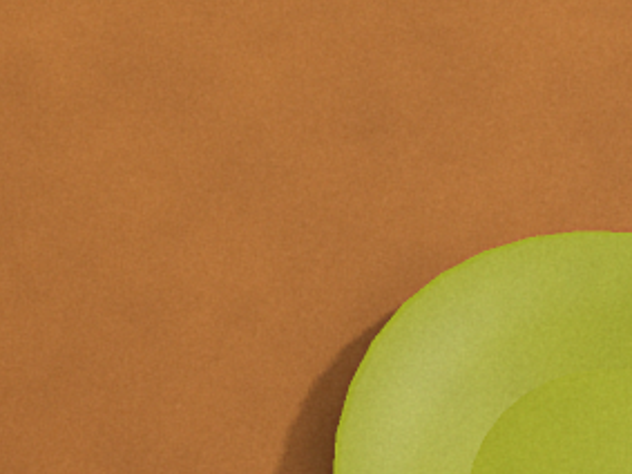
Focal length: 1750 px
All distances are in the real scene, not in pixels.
Q1. Give an estimate of the distance between the spot at 552,276 and the spot at 391,390. Use a full sentence.
A1. The spot at 552,276 and the spot at 391,390 are 0.088 m apart.

Q2. The spot at 476,416 — depth? Use a full sentence.
A2. In camera coordinates, the spot at 476,416 has a depth of 0.644 m.

Q3. In this picture, how far from the camera is the spot at 271,340? Use a full sentence.
A3. The estimated depth of the spot at 271,340 from the camera is 0.651 m.

Q4. Compute the depth of the spot at 552,276 in camera coordinates. Use a full sentence.
A4. The spot at 552,276 appears at a camera distance of 0.677 m.

Q5. Quick one: depth of the spot at 197,141? Use a full sentence.
A5. From the viewpoint of this photo, the spot at 197,141 is 0.698 m away.

Q6. What's the z-distance of the spot at 391,390 from the camera? Use a full sentence.
A6. The scene depth at the spot at 391,390 is 0.630 m.

